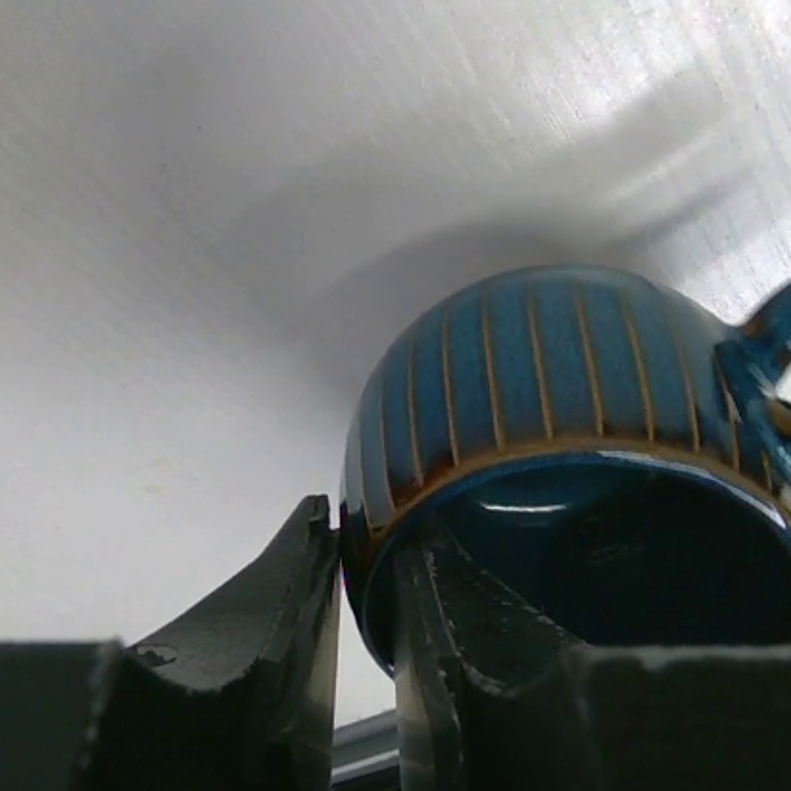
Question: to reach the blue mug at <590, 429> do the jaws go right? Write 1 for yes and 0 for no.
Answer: 1

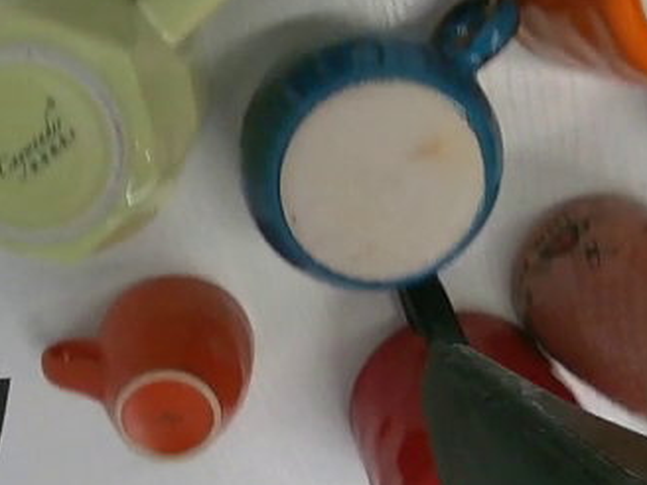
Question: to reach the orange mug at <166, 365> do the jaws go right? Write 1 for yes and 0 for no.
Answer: 0

